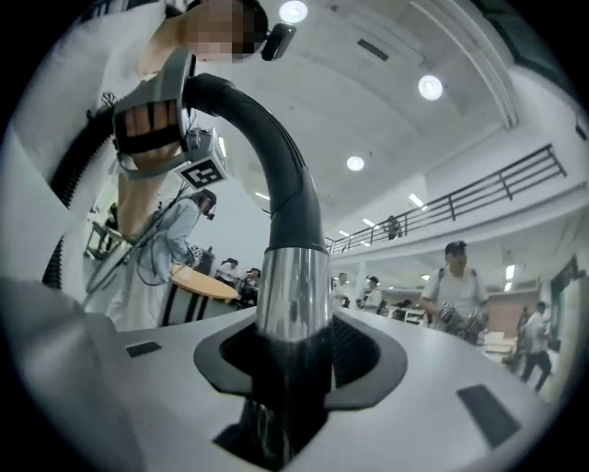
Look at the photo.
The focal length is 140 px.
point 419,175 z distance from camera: 3.58 m
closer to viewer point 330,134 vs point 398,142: point 398,142
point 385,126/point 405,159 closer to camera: point 385,126
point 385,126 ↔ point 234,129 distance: 5.22 m
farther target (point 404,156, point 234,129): point 234,129
